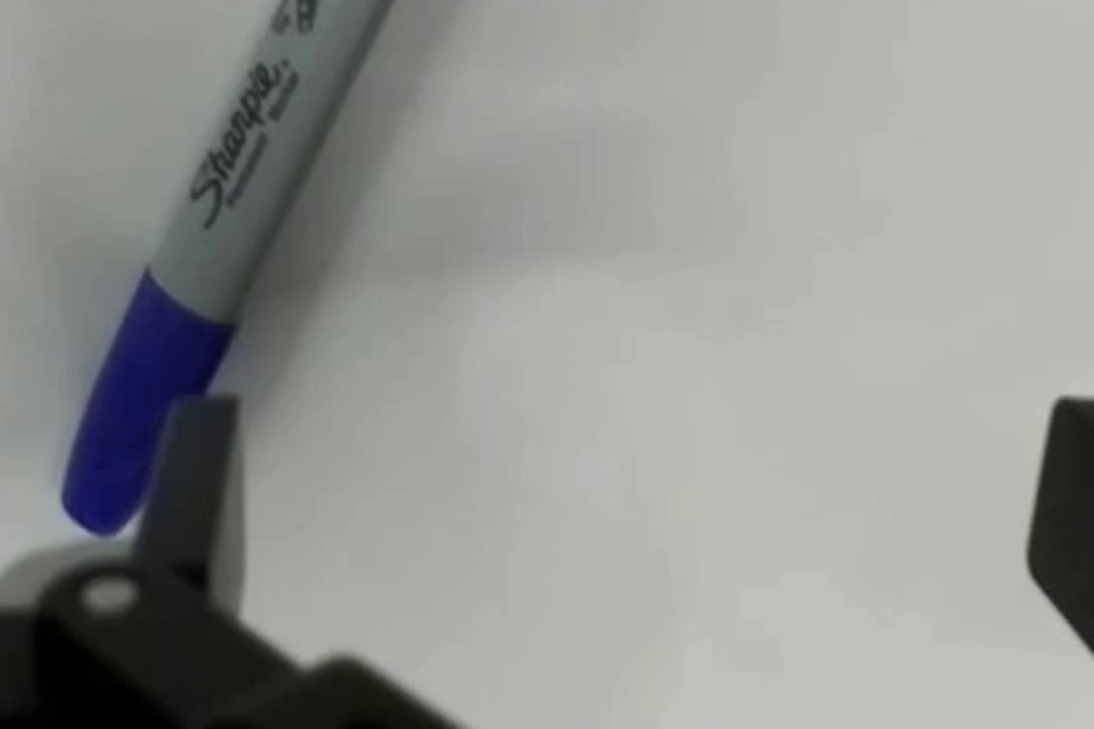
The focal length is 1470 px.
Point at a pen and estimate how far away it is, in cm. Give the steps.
Position in the image: (286, 101)
Edge pixels: (195, 168), (287, 213)
Size in pixels = √((287 - 195)² + (213 - 168)²) = 102 px
Real size ≈ 1.9 cm
Distance = focal length × real size / size in pixels = 1470 × 1.9 / 102 = 27.4 cm
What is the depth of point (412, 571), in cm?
31.4
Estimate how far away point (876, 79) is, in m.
0.281
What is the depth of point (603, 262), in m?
0.291
